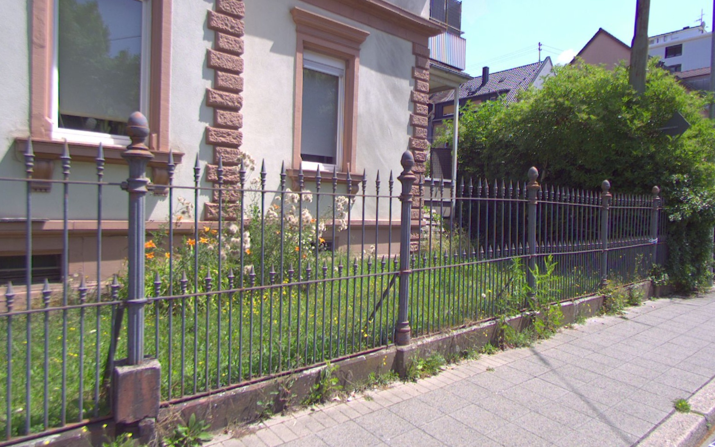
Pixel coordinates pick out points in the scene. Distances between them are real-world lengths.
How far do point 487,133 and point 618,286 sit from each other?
595 cm

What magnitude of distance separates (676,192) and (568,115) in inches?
92.3

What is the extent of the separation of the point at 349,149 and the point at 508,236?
18.8 ft

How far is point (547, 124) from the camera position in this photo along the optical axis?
9.82 m

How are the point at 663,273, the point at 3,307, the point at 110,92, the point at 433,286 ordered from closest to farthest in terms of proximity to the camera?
the point at 3,307, the point at 110,92, the point at 433,286, the point at 663,273

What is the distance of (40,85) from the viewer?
183 inches

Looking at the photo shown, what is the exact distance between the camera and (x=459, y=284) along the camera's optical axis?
622cm

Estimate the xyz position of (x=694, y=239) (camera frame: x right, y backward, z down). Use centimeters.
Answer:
(632, -866, 30)

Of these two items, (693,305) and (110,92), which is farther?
(693,305)

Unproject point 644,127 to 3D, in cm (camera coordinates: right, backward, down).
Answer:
(548, -879, -177)

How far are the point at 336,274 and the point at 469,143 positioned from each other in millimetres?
7720

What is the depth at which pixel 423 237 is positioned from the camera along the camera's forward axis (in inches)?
381

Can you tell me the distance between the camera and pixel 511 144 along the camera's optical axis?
11.3 meters

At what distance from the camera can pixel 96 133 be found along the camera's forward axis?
525 cm

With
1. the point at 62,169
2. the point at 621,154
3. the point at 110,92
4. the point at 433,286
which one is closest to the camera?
the point at 62,169

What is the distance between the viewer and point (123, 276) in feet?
16.7

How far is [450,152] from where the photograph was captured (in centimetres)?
1168

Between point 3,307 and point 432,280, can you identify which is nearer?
point 3,307

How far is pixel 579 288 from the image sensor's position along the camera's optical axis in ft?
19.9

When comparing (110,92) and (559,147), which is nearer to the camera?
(110,92)

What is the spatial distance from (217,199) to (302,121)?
2781 millimetres

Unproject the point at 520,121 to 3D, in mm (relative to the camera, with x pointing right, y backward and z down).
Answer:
(3911, -11000, -2337)

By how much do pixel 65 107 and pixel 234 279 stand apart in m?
2.64
